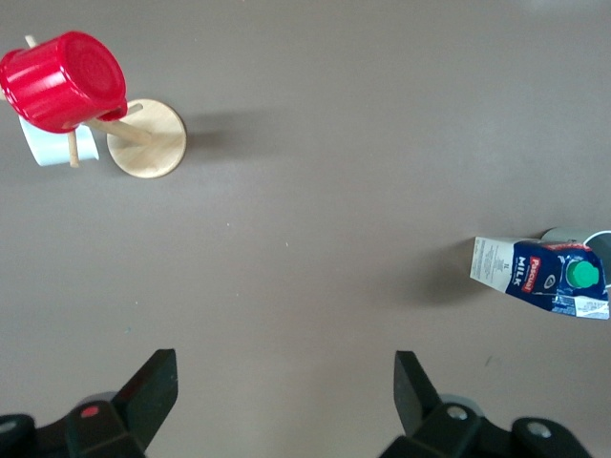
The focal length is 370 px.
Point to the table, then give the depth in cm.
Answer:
[283, 361], 64.0 cm

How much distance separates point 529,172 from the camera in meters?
0.610

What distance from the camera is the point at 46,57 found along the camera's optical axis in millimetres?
295

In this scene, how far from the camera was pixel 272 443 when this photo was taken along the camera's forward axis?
65.5 centimetres

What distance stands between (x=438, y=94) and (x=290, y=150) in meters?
0.256

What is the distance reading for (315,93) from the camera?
59.5cm

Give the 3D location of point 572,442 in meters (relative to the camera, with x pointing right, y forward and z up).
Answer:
(0.067, 0.093, -0.053)

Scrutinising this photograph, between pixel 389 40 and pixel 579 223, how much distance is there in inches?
17.30

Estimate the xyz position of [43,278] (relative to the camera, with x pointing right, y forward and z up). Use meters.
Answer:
(-0.450, 0.622, -0.077)

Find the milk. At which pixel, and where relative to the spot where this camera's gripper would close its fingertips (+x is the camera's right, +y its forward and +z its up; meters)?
(539, 277), offset (0.292, 0.282, 0.009)

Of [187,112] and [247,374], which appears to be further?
[247,374]

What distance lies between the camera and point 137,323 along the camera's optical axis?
0.632 metres

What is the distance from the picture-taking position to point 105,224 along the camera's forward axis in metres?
0.614

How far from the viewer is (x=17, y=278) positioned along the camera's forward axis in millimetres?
622

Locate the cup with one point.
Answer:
(583,239)

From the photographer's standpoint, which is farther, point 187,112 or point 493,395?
point 493,395

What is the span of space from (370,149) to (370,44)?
166mm

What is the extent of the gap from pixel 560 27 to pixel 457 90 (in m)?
0.189

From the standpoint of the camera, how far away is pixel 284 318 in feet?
2.073

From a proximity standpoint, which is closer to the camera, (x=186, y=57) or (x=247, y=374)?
(x=186, y=57)
